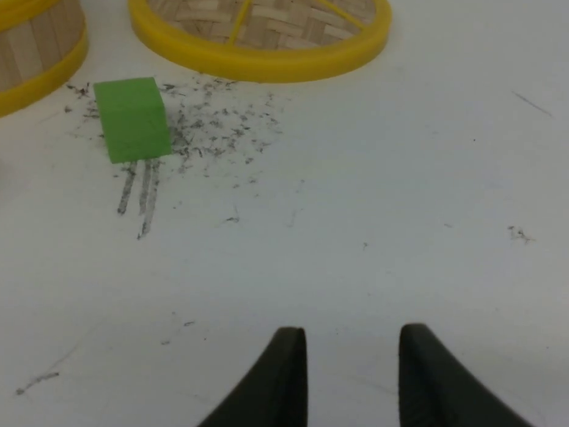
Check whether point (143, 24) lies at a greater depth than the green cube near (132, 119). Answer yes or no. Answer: Yes
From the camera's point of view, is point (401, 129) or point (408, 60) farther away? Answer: Point (408, 60)
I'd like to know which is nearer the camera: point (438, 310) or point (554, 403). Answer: Point (554, 403)
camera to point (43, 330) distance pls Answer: 9.3 inches
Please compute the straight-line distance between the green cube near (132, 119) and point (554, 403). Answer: 9.6 inches
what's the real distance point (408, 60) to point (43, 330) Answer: 12.3 inches
